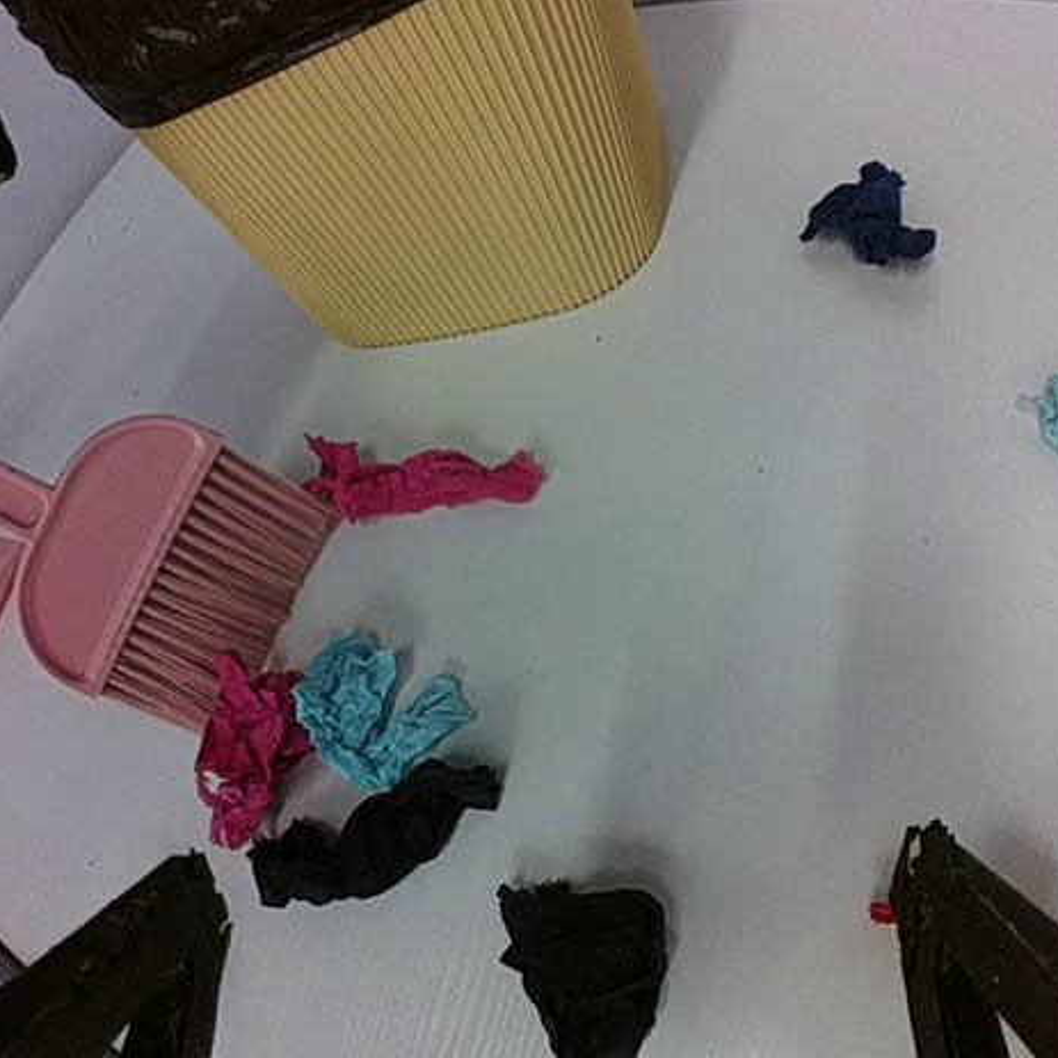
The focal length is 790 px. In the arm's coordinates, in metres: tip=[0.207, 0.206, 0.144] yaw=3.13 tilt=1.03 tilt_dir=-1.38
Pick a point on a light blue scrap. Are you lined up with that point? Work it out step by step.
Light blue scrap: pixel (346, 693)
Where the gripper would land, going straight down: (717, 916)
Offset right in the image: about -0.125 m
Offset up in the image: about 0.082 m
Image right, in the arm's axes = (cos(yaw), sin(yaw)) = (cos(3.13), sin(3.13)) = (-1.000, 0.012)
Image up, in the arm's axes = (-sin(yaw), cos(yaw)) = (-0.012, -1.000)
Move = offset right * image right + offset up * image up = -0.125 * (-1.000, 0.012) + 0.082 * (-0.012, -1.000) = (0.124, -0.084) m
New position = tip + move = (0.207, 0.206) + (0.124, -0.084) = (0.331, 0.122) m
Distance to move = sqrt(0.124^2 + (-0.084)^2) = 0.150 m
Lined up (within 0.02 m)? 0.150 >= 0.02, so no
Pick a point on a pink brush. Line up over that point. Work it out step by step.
Pink brush: pixel (170, 556)
Where the gripper would land, going straight down: (717, 916)
Offset right in the image: about -0.189 m
Offset up in the image: about 0.128 m
Image right, in the arm's axes = (cos(yaw), sin(yaw)) = (cos(3.13), sin(3.13)) = (-1.000, 0.012)
Image up, in the arm's axes = (-sin(yaw), cos(yaw)) = (-0.012, -1.000)
Move = offset right * image right + offset up * image up = -0.189 * (-1.000, 0.012) + 0.128 * (-0.012, -1.000) = (0.187, -0.130) m
New position = tip + move = (0.207, 0.206) + (0.187, -0.130) = (0.394, 0.076) m
Distance to move = sqrt(0.187^2 + (-0.130)^2) = 0.228 m
Already lined up (within 0.02 m)? 0.228 >= 0.02, so no
